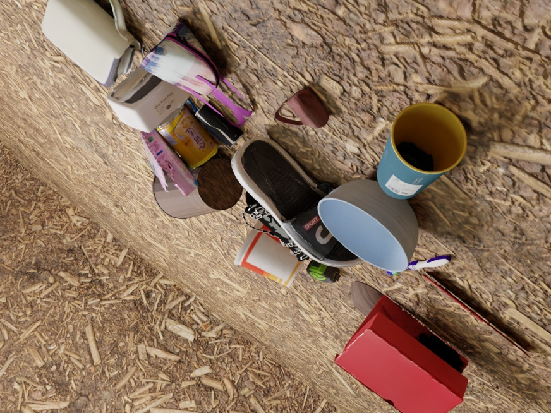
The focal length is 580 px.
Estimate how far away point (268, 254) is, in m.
1.135
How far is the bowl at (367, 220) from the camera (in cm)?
80.5
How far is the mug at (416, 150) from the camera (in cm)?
63.8
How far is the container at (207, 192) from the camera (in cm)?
115.9
